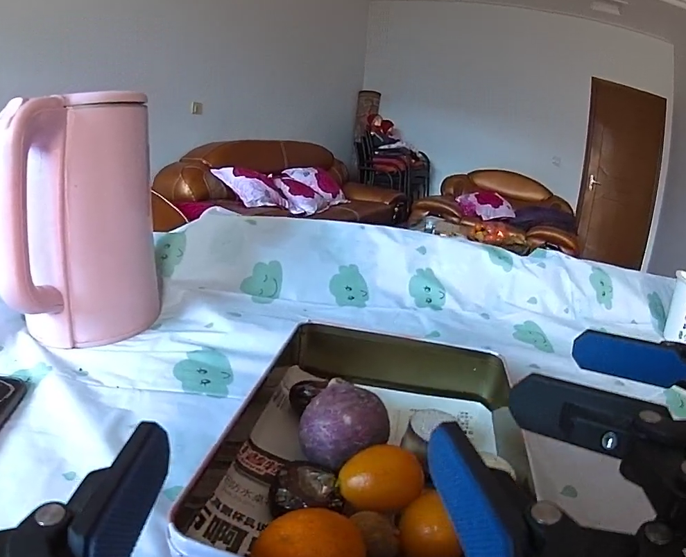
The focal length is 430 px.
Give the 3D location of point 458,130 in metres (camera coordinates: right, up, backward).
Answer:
(1.274, 1.618, -4.329)

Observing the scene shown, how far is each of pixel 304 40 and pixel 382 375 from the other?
158.96 inches

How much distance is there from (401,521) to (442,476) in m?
0.084

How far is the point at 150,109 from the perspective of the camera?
2401 mm

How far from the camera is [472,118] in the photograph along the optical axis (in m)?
4.229

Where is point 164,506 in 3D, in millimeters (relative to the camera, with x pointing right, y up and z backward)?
(-87, -112, -174)

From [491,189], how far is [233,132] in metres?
2.439

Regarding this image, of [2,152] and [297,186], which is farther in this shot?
[297,186]

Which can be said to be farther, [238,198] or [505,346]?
[238,198]

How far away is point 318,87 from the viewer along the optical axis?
12.933 feet

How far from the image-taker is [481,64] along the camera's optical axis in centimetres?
403.0

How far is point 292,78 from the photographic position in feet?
11.714

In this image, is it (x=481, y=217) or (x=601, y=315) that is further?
(x=481, y=217)

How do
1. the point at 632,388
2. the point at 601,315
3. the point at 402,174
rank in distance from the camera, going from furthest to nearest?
the point at 402,174 > the point at 601,315 > the point at 632,388

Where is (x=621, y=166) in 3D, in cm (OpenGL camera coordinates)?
(291.3, 121.9, -360.8)

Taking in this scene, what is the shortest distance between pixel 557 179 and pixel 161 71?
375.9cm

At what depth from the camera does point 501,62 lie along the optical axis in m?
3.927

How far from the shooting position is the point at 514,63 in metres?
3.869

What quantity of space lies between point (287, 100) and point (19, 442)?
3822 millimetres

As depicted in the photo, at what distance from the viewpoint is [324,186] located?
3282 millimetres

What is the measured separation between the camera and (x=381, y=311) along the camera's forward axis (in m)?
0.449

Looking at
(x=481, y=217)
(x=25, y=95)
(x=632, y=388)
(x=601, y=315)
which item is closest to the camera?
(x=632, y=388)

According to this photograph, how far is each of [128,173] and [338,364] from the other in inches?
9.14
